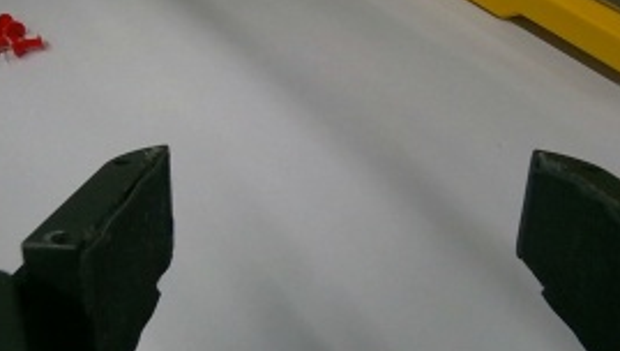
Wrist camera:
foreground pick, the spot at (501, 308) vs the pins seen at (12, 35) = spot at (501, 308)
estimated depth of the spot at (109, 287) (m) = 0.071
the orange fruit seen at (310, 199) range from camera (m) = can't see any orange fruit
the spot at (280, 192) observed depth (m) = 0.193
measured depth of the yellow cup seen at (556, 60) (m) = no yellow cup visible
